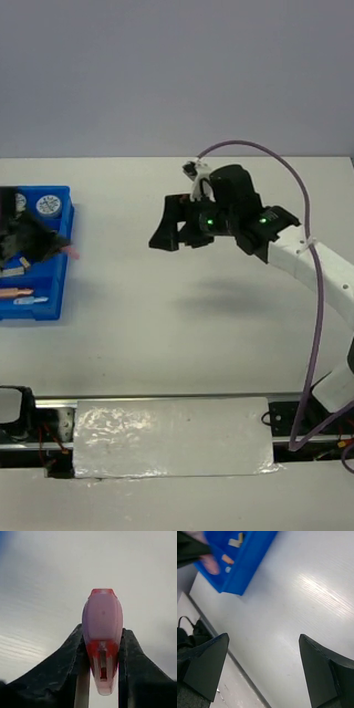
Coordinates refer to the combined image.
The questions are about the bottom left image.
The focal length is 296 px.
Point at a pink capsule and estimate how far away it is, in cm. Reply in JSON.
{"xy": [103, 622], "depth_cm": 10.0}
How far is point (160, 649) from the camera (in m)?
0.479
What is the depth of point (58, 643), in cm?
35.3
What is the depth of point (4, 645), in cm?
31.2
